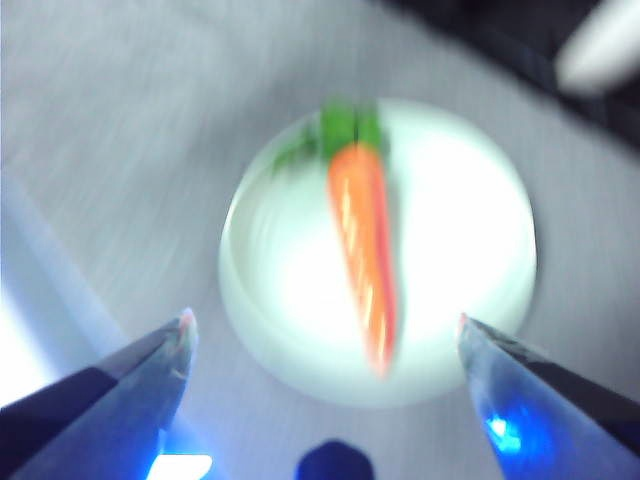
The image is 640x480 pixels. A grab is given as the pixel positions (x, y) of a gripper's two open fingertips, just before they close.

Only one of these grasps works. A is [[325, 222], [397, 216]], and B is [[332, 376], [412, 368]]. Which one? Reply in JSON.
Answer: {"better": "A", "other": "slips"}

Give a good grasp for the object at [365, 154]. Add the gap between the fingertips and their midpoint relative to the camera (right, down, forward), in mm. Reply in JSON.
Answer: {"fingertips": [[320, 230], [403, 224]], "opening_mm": 56, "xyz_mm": [23, -8, 304]}

